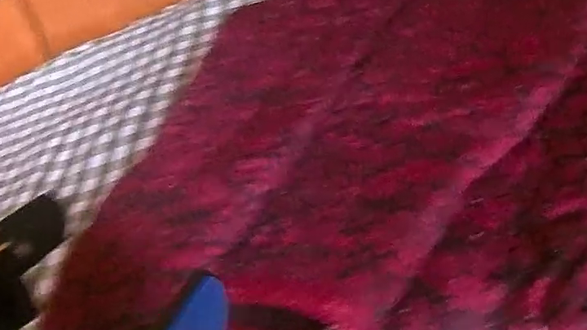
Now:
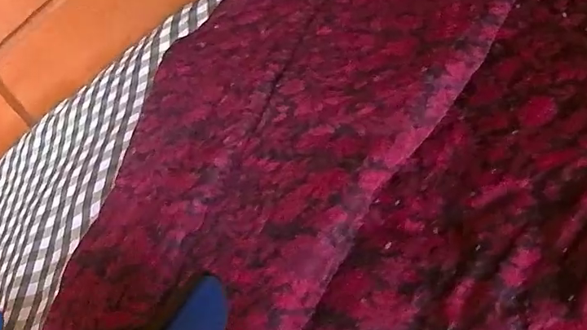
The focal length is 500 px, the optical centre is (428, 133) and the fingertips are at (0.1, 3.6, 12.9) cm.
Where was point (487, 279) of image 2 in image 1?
[565, 279]
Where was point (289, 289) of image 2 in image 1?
[395, 256]
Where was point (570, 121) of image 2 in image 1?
out of view
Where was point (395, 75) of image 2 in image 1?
[482, 87]
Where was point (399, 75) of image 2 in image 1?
[487, 87]
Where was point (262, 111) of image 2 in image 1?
[343, 92]
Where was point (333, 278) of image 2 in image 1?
[429, 254]
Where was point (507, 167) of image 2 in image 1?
[579, 187]
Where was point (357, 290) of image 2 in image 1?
[446, 271]
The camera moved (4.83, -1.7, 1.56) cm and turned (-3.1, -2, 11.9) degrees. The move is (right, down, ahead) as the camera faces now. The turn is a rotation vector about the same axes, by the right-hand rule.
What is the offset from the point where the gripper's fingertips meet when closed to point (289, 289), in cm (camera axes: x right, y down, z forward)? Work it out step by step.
Match in image 1: (395, 256)
Lens distortion: large, but it has little effect on this depth
Without the rotation = (395, 256) rotated by (3.1, 2, -11.9) degrees = (436, 230)
Disparity in x = 436 - 289 = 147 px
Pixels from centre = 436 - 428 = 8 px
Depth = (focal length × move right - pixels from centre × move ahead) / disparity = (500 × 4.83 - 8 × 1.56) / 147 = (2415 - 12.48) / 147 = 2402.52 / 147 = 16.3 cm
Right of the camera ≈ -4.8 cm
Down from the camera ≈ 5.5 cm
From the fingertips = (right, down, depth) - fingertips = (-4.8, 5.5, 16.3) - (0.1, 3.6, 12.9) = (-4.9, 1.9, 3.4) cm
Would closing now pinch that exact spot? no
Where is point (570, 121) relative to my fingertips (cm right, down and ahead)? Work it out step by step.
Match in image 1: out of view, so can't triangulate
Estimated depth ≈ 20.9 cm
Right of the camera ≈ 6.1 cm
Down from the camera ≈ -0.5 cm
From the fingertips = (right, down, depth) - fingertips = (6.1, -0.5, 20.9) - (0.1, 3.6, 12.9) = (6.0, -4.1, 8.0) cm
Would closing now pinch that exact spot? no
